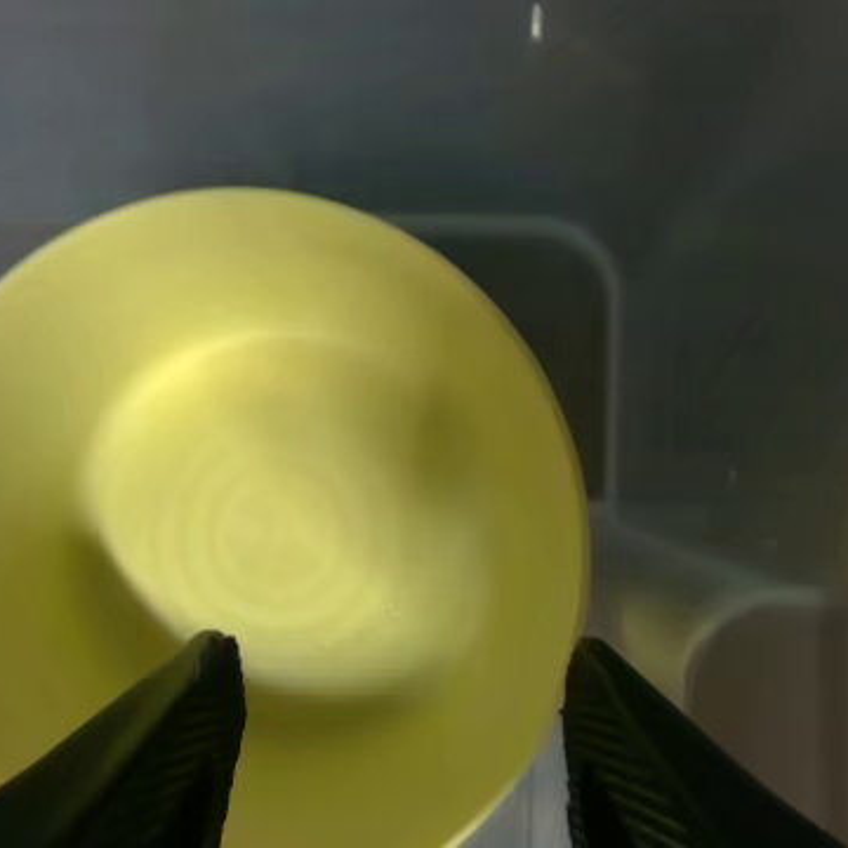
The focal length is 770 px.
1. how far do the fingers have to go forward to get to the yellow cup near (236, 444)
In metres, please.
0.080
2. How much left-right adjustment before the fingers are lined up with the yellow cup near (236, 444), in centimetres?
3.5 to the left
